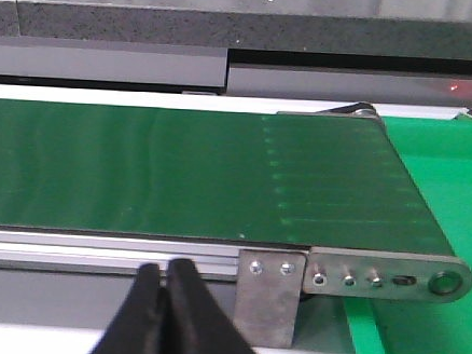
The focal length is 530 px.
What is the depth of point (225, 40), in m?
0.548
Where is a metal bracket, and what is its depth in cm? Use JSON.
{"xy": [269, 276], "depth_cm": 27.6}
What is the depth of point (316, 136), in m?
0.369
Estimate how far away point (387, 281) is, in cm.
26.8
